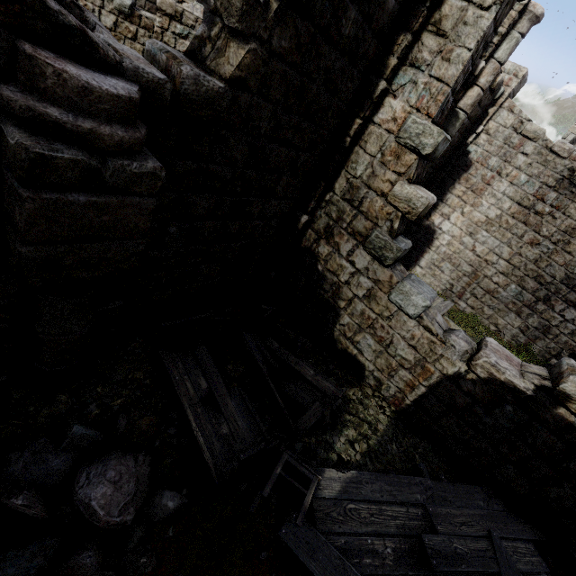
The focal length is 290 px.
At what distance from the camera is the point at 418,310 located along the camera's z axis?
548 cm

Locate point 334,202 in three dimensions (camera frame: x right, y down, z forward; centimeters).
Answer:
(98, -182, 610)

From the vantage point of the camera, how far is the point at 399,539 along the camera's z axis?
13.0 ft

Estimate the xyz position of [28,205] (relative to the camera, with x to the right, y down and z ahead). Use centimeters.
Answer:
(-180, -57, 200)

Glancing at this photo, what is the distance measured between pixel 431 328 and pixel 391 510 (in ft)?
10.0

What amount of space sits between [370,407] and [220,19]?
6647 millimetres

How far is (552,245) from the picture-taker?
11.1 metres

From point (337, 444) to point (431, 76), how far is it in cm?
635

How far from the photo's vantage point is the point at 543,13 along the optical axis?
6.91 metres

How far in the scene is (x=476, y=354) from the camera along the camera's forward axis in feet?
17.0

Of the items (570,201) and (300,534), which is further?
(570,201)

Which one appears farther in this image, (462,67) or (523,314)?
(523,314)

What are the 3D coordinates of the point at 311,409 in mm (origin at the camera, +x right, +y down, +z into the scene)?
(410, 2097, 4953)

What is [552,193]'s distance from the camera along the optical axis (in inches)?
425

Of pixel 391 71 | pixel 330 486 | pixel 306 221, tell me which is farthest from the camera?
pixel 306 221

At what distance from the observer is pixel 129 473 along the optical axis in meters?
3.20

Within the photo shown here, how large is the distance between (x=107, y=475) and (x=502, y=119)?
15652 millimetres

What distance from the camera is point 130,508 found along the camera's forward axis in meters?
2.98

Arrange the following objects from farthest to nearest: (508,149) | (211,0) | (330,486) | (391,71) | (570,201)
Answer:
(211,0)
(508,149)
(570,201)
(391,71)
(330,486)

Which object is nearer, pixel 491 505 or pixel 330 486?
pixel 330 486

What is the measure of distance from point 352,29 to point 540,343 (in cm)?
1379

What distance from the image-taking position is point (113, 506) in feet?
9.37

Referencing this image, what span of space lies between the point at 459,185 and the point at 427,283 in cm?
450
